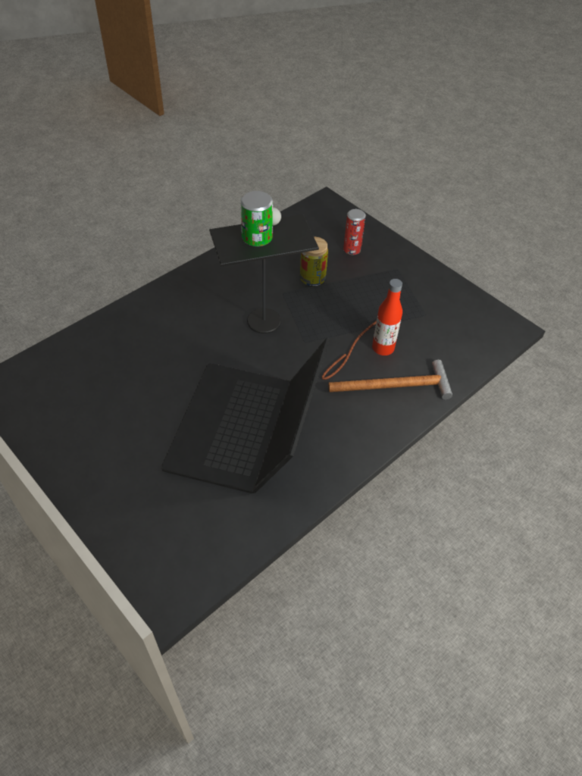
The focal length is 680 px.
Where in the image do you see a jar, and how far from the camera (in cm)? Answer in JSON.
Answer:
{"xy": [314, 264], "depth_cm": 189.4}

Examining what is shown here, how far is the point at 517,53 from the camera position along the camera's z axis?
4.434 meters

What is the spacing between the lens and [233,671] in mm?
2002

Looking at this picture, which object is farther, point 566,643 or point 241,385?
point 566,643

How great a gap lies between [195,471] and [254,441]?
156mm

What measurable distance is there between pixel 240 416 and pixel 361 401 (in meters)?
0.307

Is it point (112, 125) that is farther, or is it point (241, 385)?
point (112, 125)

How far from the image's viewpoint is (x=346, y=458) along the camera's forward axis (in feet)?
5.263

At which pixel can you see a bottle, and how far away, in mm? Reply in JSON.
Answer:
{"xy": [388, 320], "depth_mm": 1705}

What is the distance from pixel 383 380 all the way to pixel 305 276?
0.416 m

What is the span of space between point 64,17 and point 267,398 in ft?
12.597

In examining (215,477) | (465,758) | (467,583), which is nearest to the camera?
(215,477)

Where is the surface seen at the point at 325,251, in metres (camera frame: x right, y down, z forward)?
(0.095, -0.375, 1.882)

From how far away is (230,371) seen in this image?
1.742 m

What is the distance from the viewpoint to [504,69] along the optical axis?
169.18 inches

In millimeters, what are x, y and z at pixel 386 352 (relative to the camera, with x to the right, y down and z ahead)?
(253, -95, 1796)

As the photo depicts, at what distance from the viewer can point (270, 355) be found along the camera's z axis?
1797 millimetres

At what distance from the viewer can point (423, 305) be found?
1.926 meters

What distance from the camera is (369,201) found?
11.212ft
